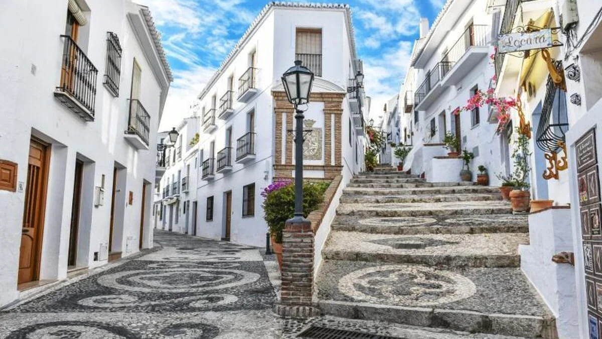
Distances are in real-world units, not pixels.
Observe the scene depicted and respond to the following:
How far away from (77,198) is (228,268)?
3.02 m

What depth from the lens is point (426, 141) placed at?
62.4 ft

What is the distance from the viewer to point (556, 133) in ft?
20.1

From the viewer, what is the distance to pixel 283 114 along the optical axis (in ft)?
47.6

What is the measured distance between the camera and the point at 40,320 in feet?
13.9

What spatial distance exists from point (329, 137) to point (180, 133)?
64.0 ft

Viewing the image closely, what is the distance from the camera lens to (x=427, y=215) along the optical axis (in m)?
8.75

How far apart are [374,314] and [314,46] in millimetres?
12413

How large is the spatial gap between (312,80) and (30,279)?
4879mm

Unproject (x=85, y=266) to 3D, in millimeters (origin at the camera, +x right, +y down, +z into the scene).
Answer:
(-3834, 1732, 7438)

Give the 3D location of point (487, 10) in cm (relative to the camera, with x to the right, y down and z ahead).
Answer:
(579, -493, 1295)

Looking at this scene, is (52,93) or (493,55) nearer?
(52,93)

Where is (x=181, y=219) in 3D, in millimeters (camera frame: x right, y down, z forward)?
(-7911, 3298, 27750)

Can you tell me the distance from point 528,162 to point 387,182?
6.35m

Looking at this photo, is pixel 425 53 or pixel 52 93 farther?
pixel 425 53

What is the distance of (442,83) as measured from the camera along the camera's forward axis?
15.7 metres

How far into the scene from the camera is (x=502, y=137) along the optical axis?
11.6 meters

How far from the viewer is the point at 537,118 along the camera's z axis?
299 inches

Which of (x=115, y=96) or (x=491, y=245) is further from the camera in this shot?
(x=115, y=96)

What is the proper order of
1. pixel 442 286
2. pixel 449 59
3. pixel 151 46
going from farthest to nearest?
pixel 449 59, pixel 151 46, pixel 442 286

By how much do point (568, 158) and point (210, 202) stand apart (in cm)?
1888

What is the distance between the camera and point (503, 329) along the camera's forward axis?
3.99 m

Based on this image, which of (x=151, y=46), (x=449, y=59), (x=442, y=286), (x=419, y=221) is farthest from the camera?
(x=449, y=59)
